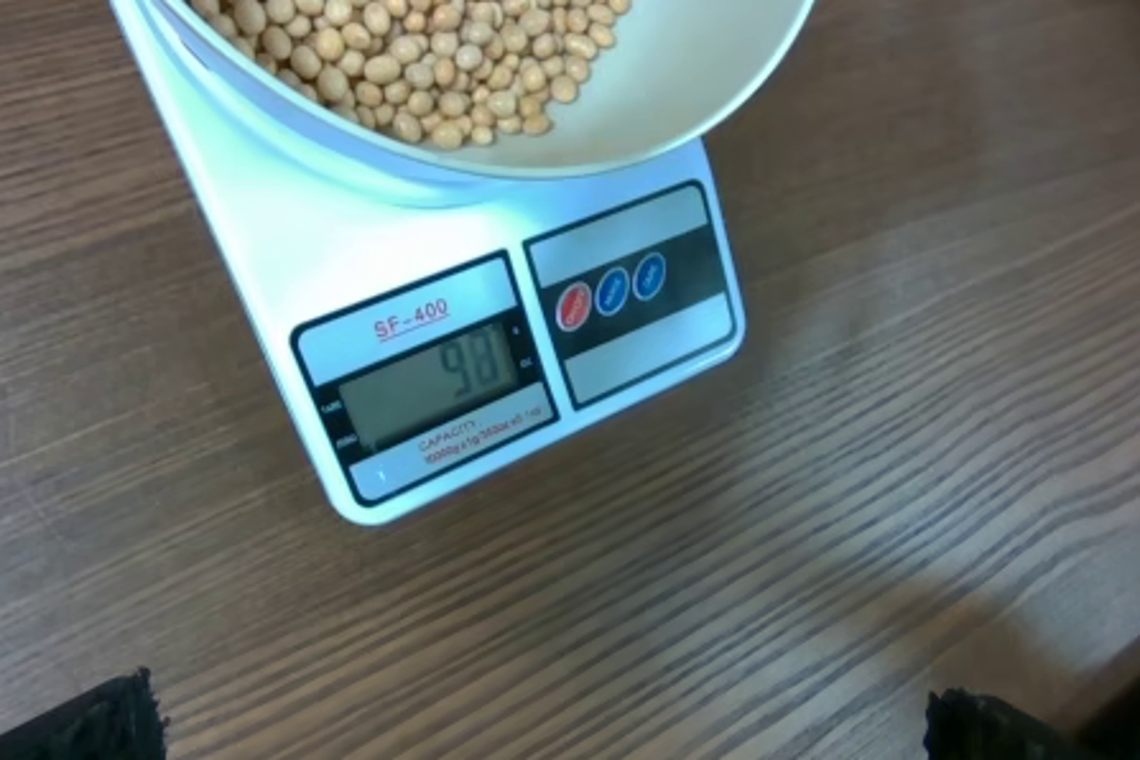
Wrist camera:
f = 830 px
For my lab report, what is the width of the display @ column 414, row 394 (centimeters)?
Approx. 2.1 cm.

